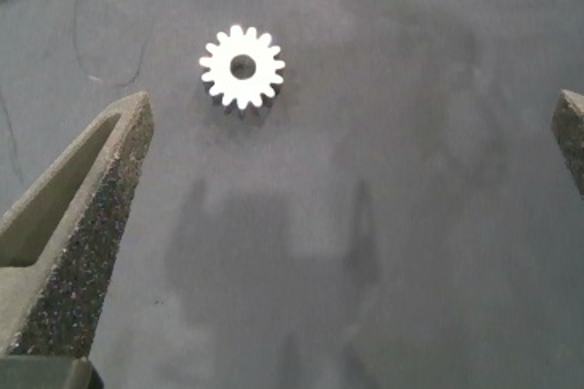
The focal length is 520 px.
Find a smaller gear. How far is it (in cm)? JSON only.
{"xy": [242, 66], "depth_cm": 32.4}
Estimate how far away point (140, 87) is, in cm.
32.8
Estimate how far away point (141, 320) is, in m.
0.315
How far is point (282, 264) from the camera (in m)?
0.327
